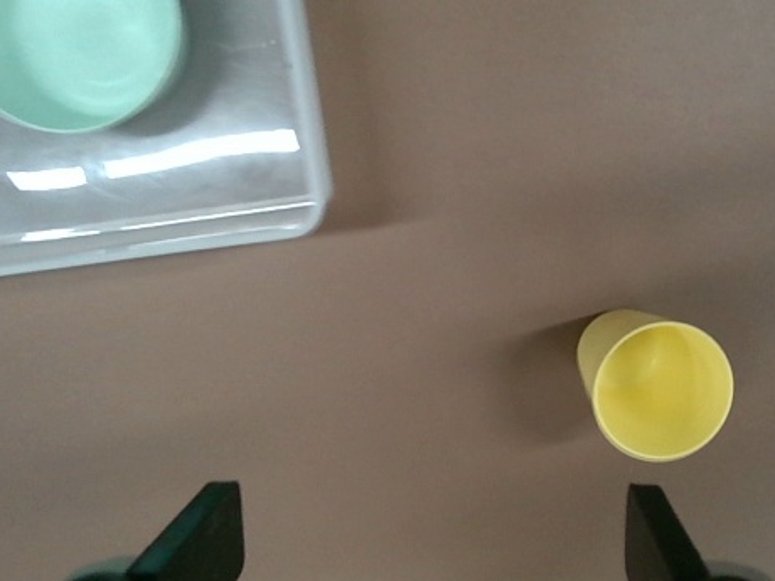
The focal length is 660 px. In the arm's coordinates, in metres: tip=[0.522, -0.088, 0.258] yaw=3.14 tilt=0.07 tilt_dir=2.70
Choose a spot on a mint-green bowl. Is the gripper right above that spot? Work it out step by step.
Mint-green bowl: pixel (58, 10)
Spot straight below the gripper: (433, 328)
Error right in the image: about -0.210 m
Error up in the image: about 0.196 m
Image right, in the arm's axes = (cos(yaw), sin(yaw)) = (cos(3.14), sin(3.14)) = (-1.000, 0.002)
Image up, in the arm's axes = (-sin(yaw), cos(yaw)) = (-0.002, -1.000)
Move = error right * image right + error up * image up = -0.210 * (-1.000, 0.002) + 0.196 * (-0.002, -1.000) = (0.210, -0.196) m
Goal = tip + move = (0.522, -0.088) + (0.210, -0.196) = (0.732, -0.284) m
Length of the move = sqrt(0.210^2 + (-0.196)^2) = 0.287 m
Lined up (within 0.02 m)? 0.287 >= 0.02, so no
